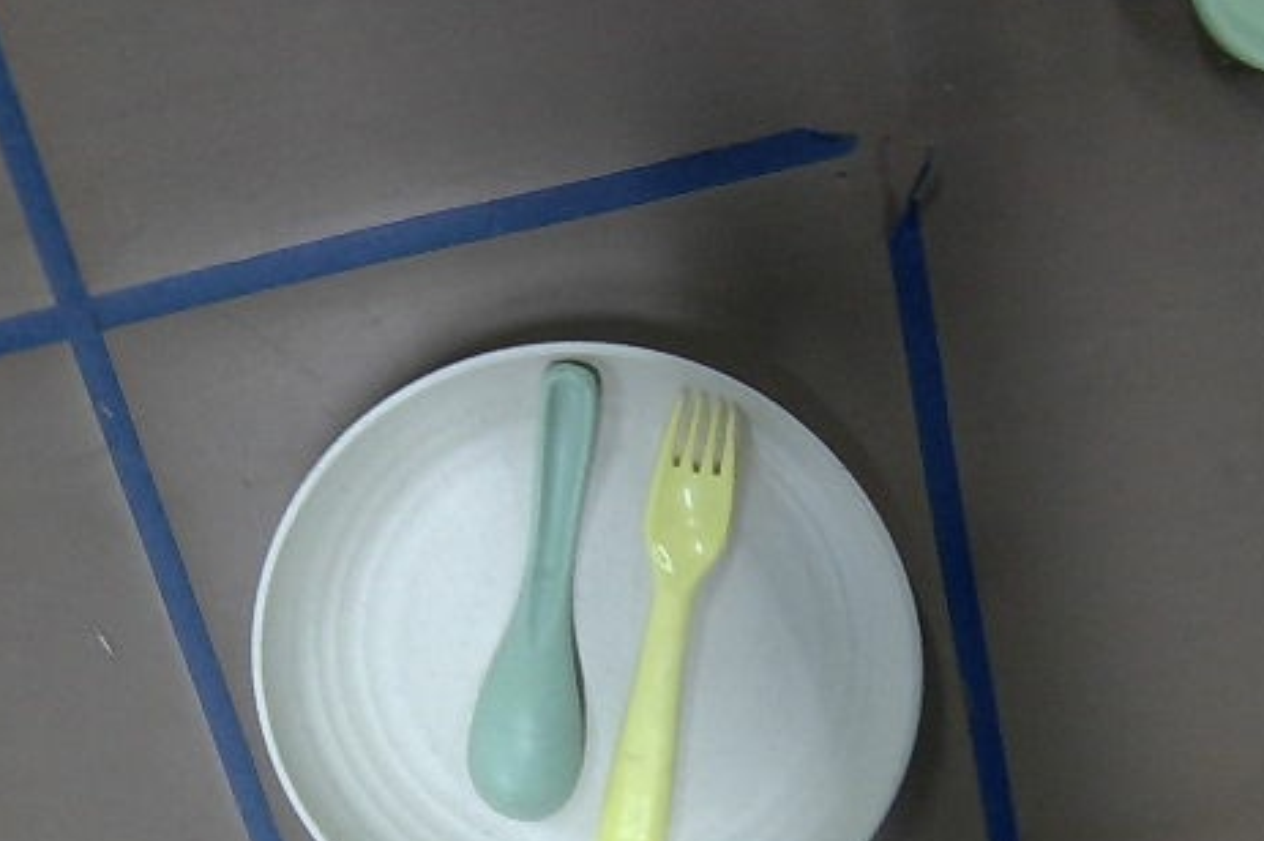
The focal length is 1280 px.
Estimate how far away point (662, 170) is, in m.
0.364
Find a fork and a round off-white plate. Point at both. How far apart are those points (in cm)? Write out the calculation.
Fork: at (686, 528), depth ≈ 38.5 cm
Round off-white plate: at (389, 582), depth ≈ 40.0 cm
Gap across the image ≈ 9.5 cm
Depth gap = 40.0 - 38.5 = 1.5 cm
Distance = sqrt(gap across the image^2 + depth gap^2) = sqrt(9.5^2 + 1.5^2) = 9.6 cm
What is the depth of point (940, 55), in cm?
35.5
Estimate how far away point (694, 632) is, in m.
0.411
